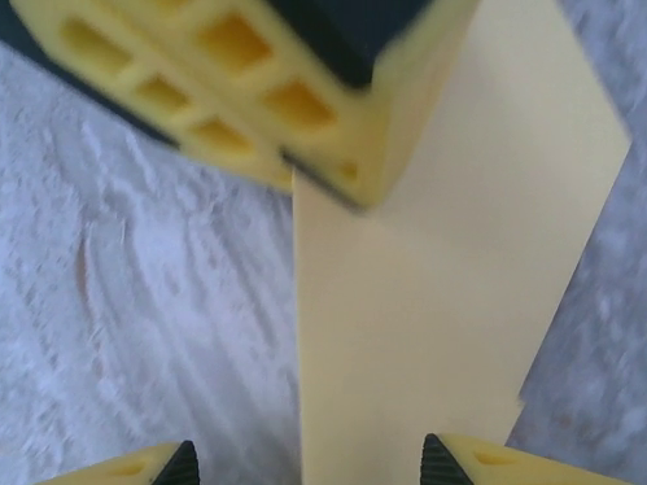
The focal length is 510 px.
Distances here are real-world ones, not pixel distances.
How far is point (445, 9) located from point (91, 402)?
0.367 feet

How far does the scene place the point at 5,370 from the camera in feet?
0.390

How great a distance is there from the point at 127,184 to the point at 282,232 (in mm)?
47

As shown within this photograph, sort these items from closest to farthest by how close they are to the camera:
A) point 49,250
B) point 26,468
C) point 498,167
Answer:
point 26,468
point 49,250
point 498,167

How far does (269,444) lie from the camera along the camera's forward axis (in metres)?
0.119

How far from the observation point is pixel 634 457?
0.129 meters

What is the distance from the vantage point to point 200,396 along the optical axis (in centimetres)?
12.2

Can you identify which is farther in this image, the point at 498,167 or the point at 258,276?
the point at 498,167

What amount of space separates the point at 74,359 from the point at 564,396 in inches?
5.00

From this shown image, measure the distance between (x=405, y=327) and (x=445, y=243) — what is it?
0.092 ft

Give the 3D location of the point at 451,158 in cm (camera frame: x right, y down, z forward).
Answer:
(3.9, -2.5, 15.6)

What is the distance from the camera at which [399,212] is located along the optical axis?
0.475 ft

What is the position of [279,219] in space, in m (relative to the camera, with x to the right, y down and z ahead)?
(-0.013, -0.006, 0.146)

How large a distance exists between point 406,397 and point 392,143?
0.076 metres

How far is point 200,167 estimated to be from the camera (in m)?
0.150

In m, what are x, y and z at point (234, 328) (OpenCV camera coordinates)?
(-0.023, 0.023, 0.130)

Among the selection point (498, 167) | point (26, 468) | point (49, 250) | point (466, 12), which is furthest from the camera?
point (498, 167)

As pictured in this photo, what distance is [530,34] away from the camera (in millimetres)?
186

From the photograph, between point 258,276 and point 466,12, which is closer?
point 466,12

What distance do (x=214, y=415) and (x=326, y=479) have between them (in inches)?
1.21

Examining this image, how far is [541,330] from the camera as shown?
141mm

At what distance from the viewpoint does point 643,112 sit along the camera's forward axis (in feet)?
0.593
